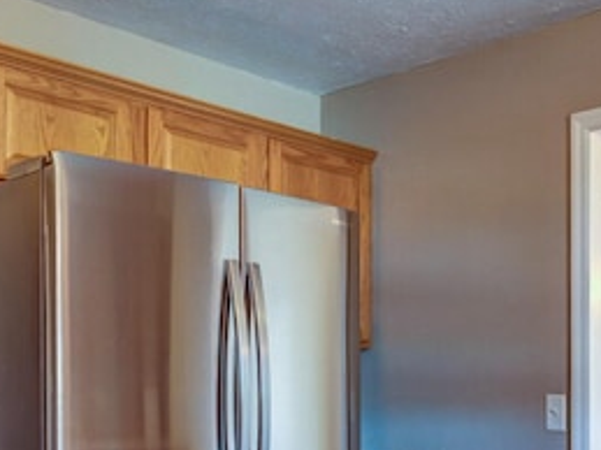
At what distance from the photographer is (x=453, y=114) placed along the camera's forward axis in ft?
9.83

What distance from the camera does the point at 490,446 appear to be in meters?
2.67

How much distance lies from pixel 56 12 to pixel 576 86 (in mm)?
1725

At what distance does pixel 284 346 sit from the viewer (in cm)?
222

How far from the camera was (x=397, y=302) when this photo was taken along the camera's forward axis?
3124 millimetres

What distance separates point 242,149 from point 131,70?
475 millimetres

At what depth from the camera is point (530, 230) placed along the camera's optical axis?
2656 millimetres

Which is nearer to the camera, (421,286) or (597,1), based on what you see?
(597,1)

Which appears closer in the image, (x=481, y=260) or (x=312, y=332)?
(x=312, y=332)

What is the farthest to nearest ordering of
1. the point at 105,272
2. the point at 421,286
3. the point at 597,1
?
1. the point at 421,286
2. the point at 597,1
3. the point at 105,272

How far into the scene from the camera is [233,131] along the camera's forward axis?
2.89 meters

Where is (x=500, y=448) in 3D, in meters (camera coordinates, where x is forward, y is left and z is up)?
(2.63, -0.71, -0.80)

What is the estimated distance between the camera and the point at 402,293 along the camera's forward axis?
3112 millimetres

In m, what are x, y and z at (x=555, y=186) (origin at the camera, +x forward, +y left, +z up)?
(2.60, -0.88, 0.14)

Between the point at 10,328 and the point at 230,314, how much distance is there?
511 mm

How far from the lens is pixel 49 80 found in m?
2.50

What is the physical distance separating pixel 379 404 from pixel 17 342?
156cm

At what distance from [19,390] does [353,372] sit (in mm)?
925

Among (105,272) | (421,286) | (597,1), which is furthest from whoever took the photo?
(421,286)

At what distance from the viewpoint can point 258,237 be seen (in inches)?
87.0

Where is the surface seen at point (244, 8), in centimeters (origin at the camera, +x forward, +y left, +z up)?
(273, 16, 69)

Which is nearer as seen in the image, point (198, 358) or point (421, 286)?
point (198, 358)

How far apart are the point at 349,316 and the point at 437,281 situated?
0.67m
